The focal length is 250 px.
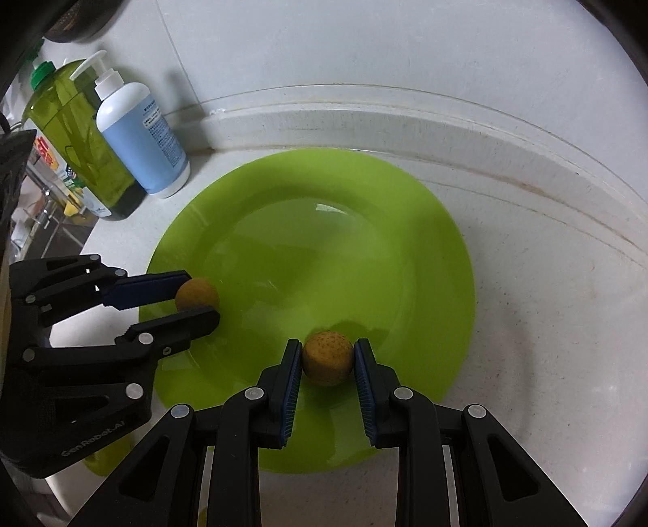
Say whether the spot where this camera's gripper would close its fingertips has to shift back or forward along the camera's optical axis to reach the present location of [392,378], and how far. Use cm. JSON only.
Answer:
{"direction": "back", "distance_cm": 4.1}

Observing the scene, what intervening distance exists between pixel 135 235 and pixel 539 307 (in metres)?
0.369

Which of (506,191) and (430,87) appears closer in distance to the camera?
(430,87)

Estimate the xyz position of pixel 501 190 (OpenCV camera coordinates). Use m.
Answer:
(0.156, -0.079, 0.173)

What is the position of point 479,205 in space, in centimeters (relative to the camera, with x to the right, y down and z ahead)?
(12.3, -5.9, 16.8)

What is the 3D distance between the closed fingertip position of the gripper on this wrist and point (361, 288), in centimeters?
4.0

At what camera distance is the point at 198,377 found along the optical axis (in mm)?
127

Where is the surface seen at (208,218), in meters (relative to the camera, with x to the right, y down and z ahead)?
(-0.092, -0.047, 0.174)

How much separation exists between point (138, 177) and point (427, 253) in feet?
0.889

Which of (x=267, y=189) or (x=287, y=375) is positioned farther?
(x=267, y=189)

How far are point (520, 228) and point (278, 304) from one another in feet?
0.636

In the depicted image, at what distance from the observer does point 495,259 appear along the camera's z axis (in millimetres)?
147

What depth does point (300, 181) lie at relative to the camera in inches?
7.05

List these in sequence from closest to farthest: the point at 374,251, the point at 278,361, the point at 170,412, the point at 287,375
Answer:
the point at 170,412, the point at 287,375, the point at 278,361, the point at 374,251

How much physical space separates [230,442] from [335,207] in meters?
0.155

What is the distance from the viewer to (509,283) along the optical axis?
138mm

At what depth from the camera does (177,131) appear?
0.223 m

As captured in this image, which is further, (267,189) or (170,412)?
(267,189)

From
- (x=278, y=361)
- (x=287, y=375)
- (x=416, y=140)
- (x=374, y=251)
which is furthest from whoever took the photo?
(x=416, y=140)

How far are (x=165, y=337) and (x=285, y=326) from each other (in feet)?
0.225

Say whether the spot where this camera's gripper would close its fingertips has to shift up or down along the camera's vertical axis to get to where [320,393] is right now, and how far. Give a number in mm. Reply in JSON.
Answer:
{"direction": "down", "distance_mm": 23}

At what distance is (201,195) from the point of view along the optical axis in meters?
0.179

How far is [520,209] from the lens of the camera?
162mm

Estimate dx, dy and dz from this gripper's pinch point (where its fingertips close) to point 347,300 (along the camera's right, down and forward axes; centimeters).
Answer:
(1.0, -2.4, 1.4)

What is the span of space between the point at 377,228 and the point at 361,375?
98 millimetres

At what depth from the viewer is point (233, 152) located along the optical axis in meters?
0.237

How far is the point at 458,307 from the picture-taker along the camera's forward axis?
119 millimetres
